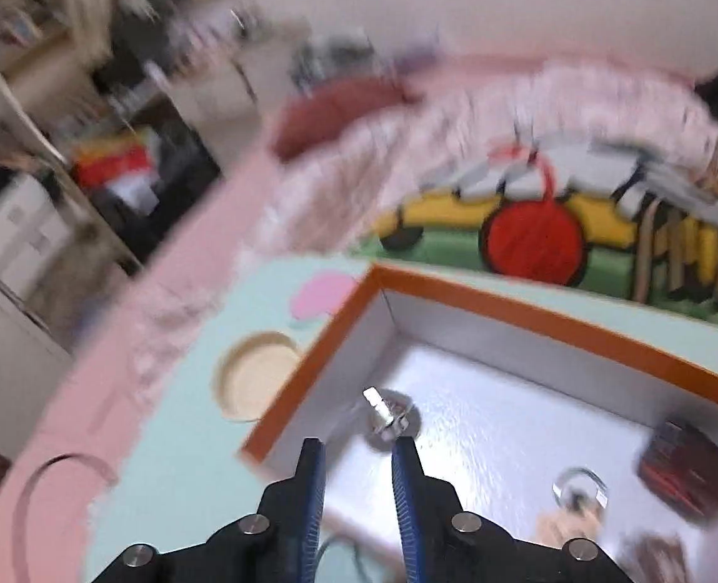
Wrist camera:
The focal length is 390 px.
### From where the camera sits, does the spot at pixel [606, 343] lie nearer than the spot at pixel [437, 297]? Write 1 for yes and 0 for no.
1

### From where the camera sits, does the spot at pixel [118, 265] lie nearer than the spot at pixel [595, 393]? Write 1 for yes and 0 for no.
0

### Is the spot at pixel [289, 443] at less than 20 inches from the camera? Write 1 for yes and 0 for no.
1

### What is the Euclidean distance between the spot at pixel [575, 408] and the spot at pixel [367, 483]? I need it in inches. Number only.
5.5

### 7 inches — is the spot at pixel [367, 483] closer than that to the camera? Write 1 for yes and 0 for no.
0

